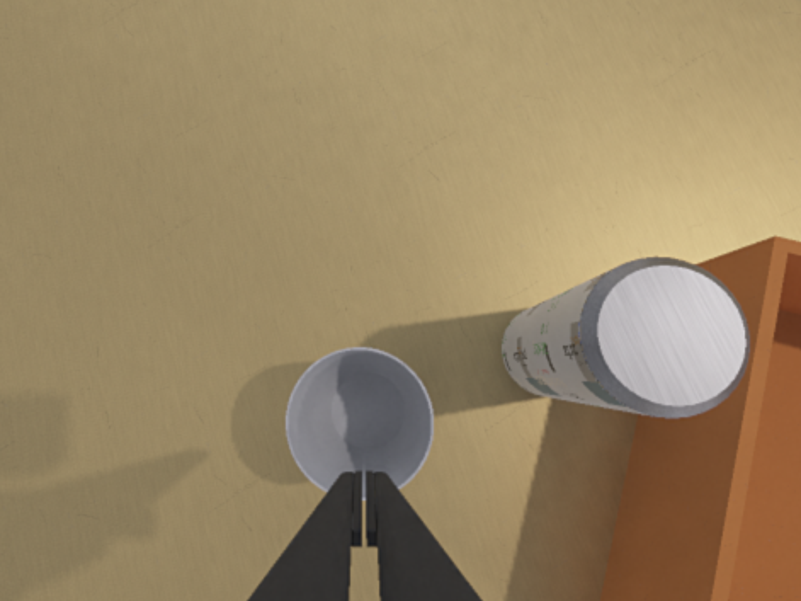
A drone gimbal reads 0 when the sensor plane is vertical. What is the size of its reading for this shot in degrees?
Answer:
82
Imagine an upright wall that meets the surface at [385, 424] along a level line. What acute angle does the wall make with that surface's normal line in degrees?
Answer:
0
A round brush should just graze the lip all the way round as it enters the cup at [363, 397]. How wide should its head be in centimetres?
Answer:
7
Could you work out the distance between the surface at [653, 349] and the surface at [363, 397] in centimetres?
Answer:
17
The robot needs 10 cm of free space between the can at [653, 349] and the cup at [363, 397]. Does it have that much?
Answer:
No
